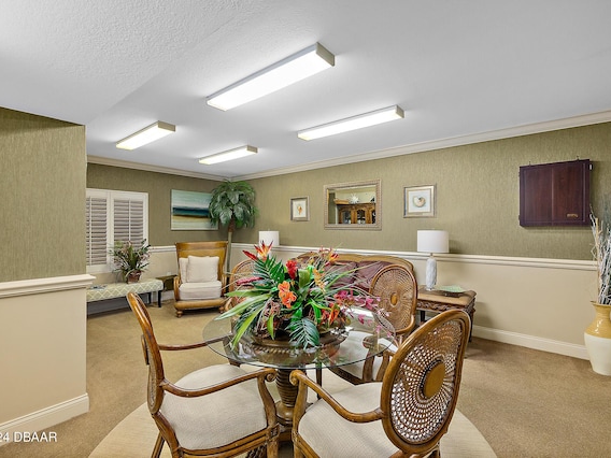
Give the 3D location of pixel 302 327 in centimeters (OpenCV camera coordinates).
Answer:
(-1, 51, 160)

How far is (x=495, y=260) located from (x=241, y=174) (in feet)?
16.4

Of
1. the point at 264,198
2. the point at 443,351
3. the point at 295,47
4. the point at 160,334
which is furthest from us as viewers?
the point at 264,198

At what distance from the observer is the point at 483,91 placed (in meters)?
2.55

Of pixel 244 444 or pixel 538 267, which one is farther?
pixel 538 267

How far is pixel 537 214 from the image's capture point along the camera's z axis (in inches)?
131

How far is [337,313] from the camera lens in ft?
5.42

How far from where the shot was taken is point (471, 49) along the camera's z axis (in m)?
1.94

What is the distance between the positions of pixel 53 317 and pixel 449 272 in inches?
160

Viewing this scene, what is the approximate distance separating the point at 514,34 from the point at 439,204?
252 centimetres

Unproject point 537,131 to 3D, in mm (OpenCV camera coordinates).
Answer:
(2586, -1086, 3351)

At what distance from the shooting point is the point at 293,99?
8.93 ft

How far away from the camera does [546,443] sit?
1901 mm

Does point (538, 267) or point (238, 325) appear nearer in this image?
point (238, 325)

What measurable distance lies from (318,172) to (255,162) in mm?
1136

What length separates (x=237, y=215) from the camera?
624 centimetres

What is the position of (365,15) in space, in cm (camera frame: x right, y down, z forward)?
(32, -115, 164)

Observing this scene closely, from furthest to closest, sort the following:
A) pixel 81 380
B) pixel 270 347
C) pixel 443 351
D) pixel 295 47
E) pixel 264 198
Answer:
pixel 264 198, pixel 81 380, pixel 295 47, pixel 270 347, pixel 443 351

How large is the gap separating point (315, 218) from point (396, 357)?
449 centimetres

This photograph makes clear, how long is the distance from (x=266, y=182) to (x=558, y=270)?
4.89 m

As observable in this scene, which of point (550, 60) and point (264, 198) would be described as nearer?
point (550, 60)

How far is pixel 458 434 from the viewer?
2.00 metres

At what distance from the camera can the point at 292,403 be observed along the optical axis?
75.1 inches
